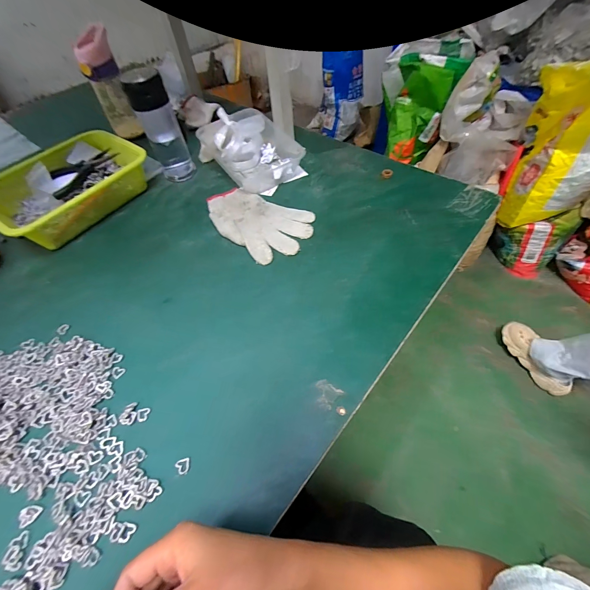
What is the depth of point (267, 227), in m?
0.507
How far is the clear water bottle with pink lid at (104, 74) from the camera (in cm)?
63.3
